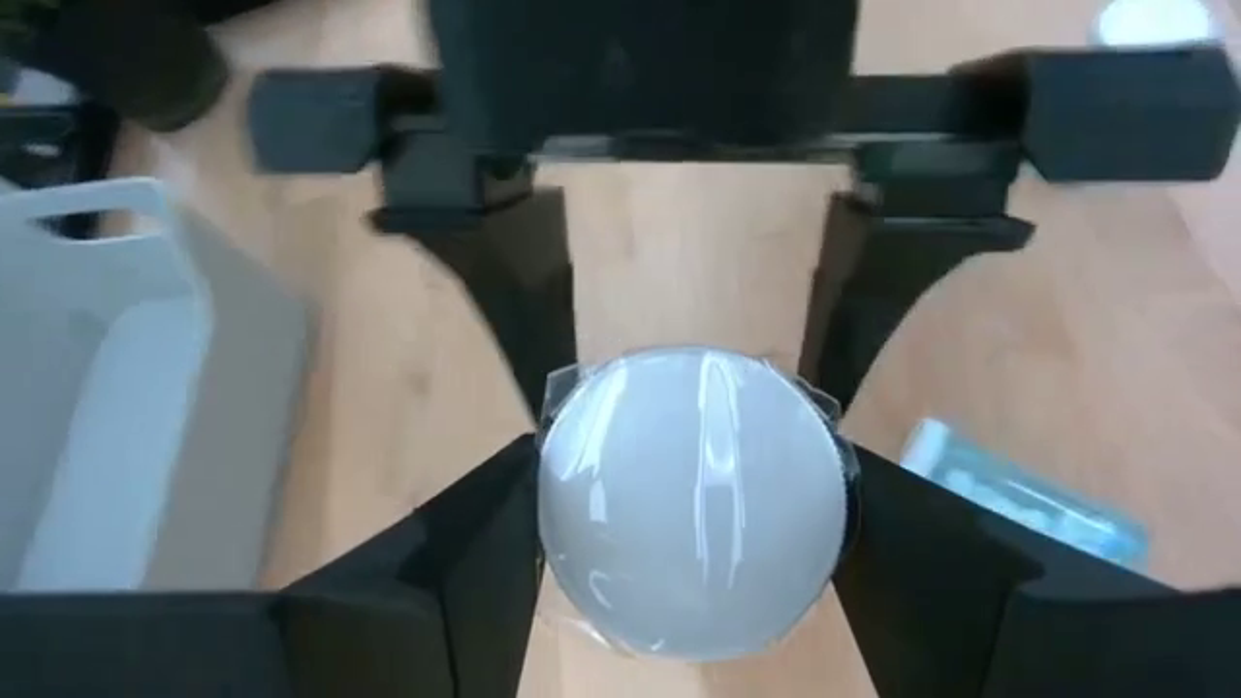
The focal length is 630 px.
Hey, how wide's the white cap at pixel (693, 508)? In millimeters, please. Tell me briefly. The width across the white cap at pixel (693, 508) works out to 45 millimeters.
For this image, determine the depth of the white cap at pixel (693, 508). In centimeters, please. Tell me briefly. In this image, the depth of the white cap at pixel (693, 508) is roughly 8.8 centimeters.
